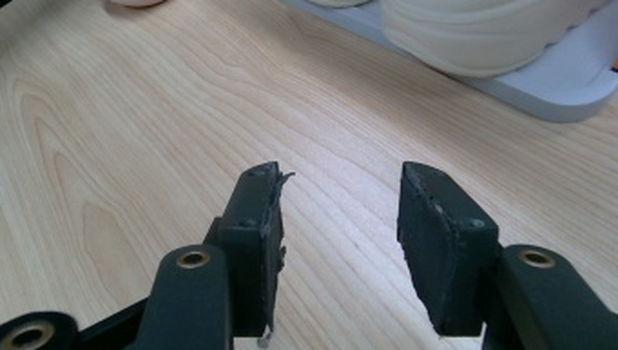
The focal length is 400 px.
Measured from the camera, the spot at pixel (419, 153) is 0.198 metres away.
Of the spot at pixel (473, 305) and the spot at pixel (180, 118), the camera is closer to the spot at pixel (473, 305).
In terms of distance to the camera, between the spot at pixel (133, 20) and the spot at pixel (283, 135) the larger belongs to the spot at pixel (133, 20).
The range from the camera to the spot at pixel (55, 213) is 0.243 metres.
